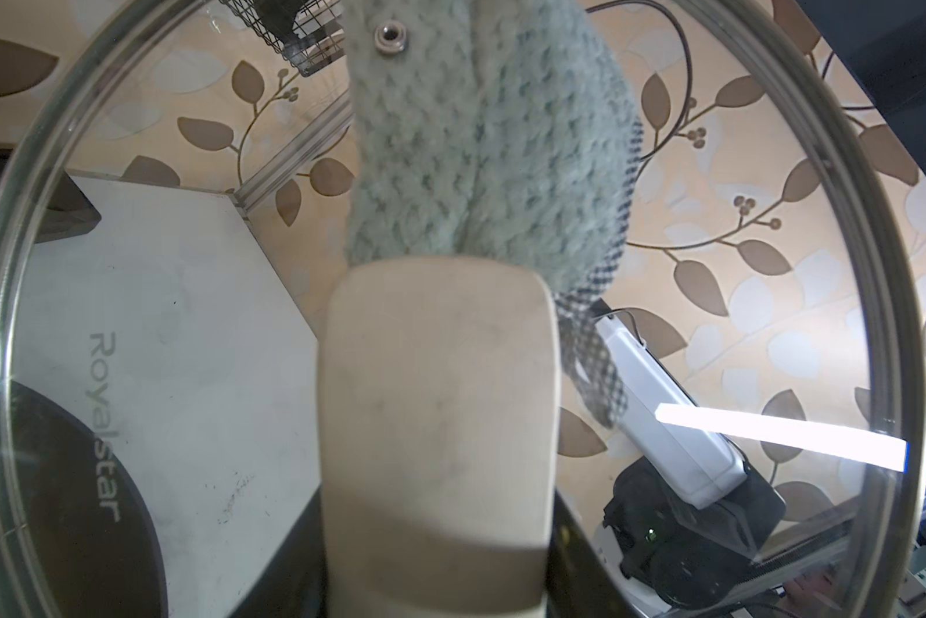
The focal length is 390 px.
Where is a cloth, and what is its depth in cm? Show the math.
Position in the image: (499, 125)
Opposite edges: (359, 173), (636, 173)
Size in the image = 636 - 359 = 277 px
Physical size ~ 6.6 cm
Distance from the camera = focal length * physical size / size in the image = 390 * 6.6 / 277 = 9.3 cm
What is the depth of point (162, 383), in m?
0.421
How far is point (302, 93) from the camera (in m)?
0.650
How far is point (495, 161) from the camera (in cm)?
8.7
